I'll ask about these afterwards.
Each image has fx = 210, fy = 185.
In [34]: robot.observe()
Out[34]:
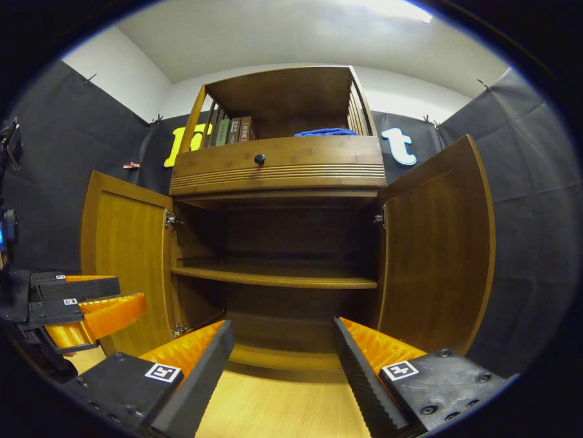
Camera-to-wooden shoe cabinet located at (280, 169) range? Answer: 18 in
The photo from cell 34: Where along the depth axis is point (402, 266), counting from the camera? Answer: 13 in
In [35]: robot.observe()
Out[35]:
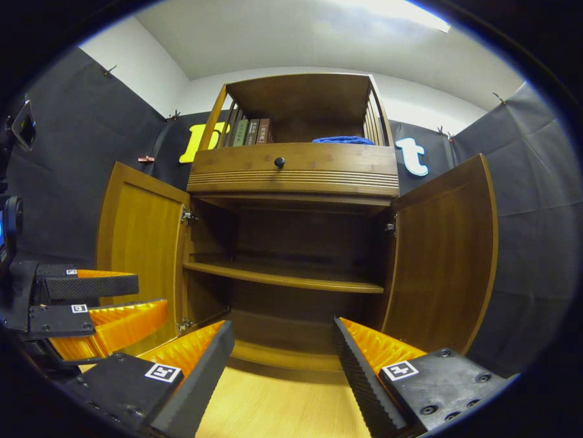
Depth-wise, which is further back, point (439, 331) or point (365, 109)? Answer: point (365, 109)
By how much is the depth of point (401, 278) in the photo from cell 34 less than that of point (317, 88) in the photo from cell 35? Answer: 14 in
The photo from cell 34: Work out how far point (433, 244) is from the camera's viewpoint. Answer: 9 in
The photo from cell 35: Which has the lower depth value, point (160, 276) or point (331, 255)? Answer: point (160, 276)
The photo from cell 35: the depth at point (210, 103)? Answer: 53 in
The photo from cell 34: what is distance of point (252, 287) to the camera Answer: 31 in
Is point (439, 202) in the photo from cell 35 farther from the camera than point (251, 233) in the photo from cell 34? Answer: no
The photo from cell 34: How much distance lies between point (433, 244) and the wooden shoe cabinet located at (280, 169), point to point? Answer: 14 in
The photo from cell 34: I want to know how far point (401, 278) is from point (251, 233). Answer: 24 in
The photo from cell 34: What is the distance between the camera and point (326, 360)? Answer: 18 in
